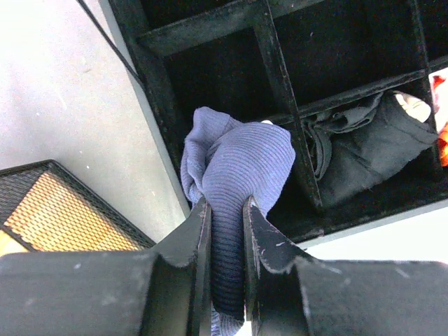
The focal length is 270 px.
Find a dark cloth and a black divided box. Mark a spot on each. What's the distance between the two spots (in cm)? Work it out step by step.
Dark cloth: at (369, 154), depth ≈ 18.4 cm
Black divided box: at (281, 84), depth ≈ 18.4 cm
Offset in the image plane ≈ 7.6 cm
Depth offset = 18.4 − 18.4 = 0.0 cm
Distance = √(offset in the image plane² + depth offset²) = √(7.6² + 0.0²) = 7.6 cm
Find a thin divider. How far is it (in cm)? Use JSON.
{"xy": [264, 31], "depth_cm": 17.8}
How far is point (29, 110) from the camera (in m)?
0.25
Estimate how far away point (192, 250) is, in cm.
7.8
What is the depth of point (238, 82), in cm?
23.2
